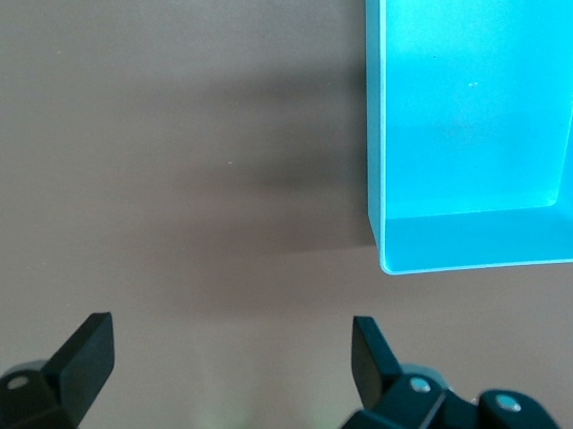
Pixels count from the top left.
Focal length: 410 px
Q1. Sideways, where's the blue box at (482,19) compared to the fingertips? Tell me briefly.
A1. 9.3 inches right, more or less.

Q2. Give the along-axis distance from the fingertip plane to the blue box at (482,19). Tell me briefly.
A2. 10.5 inches.

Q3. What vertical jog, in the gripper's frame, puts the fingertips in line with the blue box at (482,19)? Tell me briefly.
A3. Roughly 7.5 inches up.

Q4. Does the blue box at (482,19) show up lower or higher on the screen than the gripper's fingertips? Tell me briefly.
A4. In the picture, the blue box at (482,19) appears higher than the gripper's fingertips.

